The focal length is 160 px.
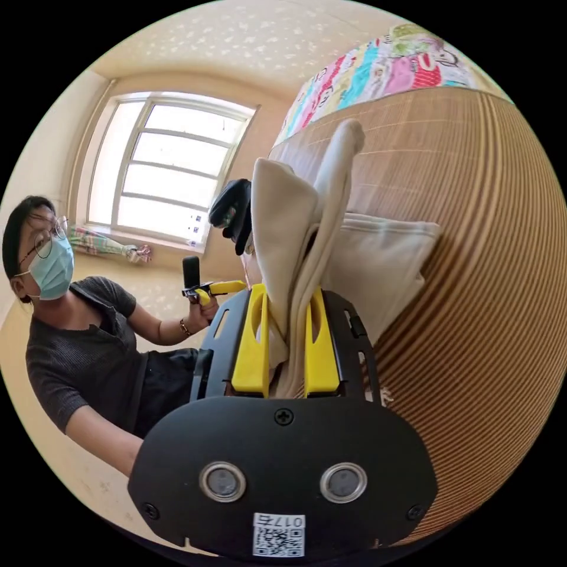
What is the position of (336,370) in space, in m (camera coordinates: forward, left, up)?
(0.065, -0.023, -0.035)

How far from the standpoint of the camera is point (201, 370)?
0.212 feet

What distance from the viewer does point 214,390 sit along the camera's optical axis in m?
0.057

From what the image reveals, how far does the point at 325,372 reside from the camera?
6.4 centimetres

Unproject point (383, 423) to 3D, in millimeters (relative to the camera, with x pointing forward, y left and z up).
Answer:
(39, -34, -45)

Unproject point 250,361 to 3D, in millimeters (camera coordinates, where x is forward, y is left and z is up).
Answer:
(69, 15, -32)

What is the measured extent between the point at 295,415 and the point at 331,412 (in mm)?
12

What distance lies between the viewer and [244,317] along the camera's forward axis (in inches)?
3.51

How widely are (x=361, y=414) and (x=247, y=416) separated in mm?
38

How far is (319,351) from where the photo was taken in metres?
0.072

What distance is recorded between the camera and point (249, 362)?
0.068 metres

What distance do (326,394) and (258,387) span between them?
0.028 metres

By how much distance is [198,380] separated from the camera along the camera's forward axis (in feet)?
0.199

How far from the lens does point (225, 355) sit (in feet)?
0.230

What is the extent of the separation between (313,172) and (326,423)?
0.596 meters

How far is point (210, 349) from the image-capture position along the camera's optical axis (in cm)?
7.3
